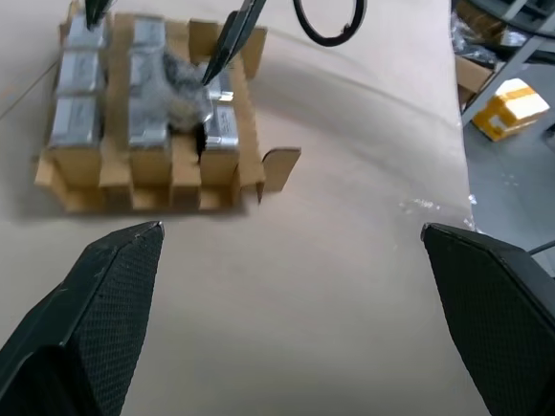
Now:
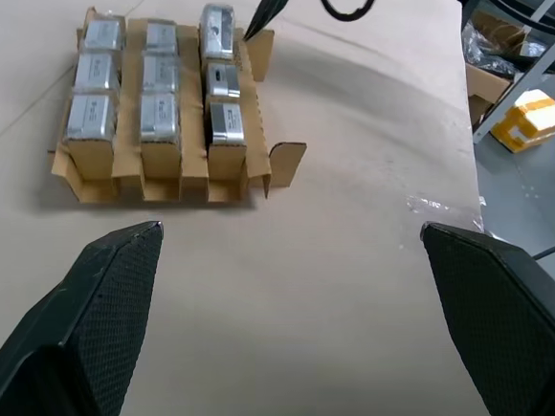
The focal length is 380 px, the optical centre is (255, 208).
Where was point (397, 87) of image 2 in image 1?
[388, 83]
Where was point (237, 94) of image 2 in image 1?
[230, 95]
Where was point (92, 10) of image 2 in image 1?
[75, 5]
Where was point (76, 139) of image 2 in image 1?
[61, 145]
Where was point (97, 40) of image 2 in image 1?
[81, 37]
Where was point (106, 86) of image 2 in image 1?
[92, 88]
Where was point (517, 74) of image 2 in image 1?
[498, 63]
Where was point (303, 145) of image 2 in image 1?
[298, 151]
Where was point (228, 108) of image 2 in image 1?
[221, 112]
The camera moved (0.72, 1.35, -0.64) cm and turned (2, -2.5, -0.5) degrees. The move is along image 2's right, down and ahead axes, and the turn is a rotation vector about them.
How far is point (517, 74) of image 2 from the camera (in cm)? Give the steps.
In image 1: (498, 63)
Lens distortion: small
With the camera's turn undone = (498, 63) rotated by (-2, 2.5, 0.5) degrees = (520, 76)
Parallax in x = 520 − 517 = 3 px, too small to triangulate
Depth by eye ≈ 141.8 cm
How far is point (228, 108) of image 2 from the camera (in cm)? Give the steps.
In image 1: (221, 112)
Lens distortion: small
With the camera's turn undone = (221, 112) rotated by (-2, 2.5, 0.5) degrees = (239, 126)
Parallax in y = 126 − 108 = 18 px
Pixels from centre = 126 − 208 = -82 px
Depth = (focal length × move down − pixels from centre × move ahead) / parallax = (380 × 1.35 − (-82) × (-0.64)) / 18 = (513 − 52.48) / 18 = 460.52 / 18 = 25.6 cm
